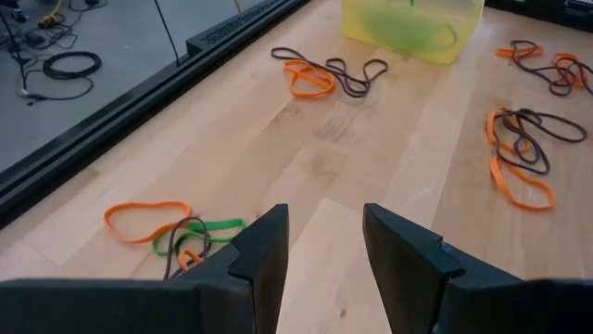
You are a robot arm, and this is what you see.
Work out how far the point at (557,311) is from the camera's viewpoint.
The point at (557,311) has a depth from the camera of 3.5 centimeters.
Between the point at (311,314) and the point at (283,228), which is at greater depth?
Of the point at (311,314) and the point at (283,228), the one sitting further away is the point at (311,314).
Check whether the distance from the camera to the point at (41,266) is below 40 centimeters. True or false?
true
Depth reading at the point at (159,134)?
From where the picture was taken, the point at (159,134) is about 31.2 centimeters away.
